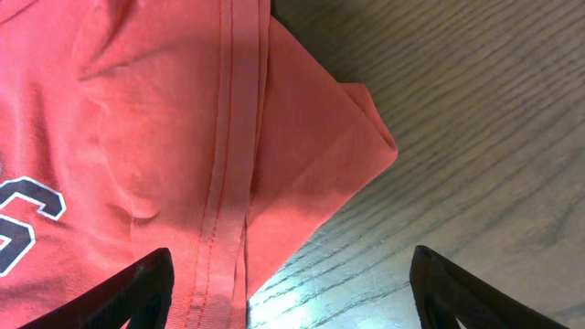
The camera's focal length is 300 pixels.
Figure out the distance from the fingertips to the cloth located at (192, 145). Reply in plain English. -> 89 millimetres away.
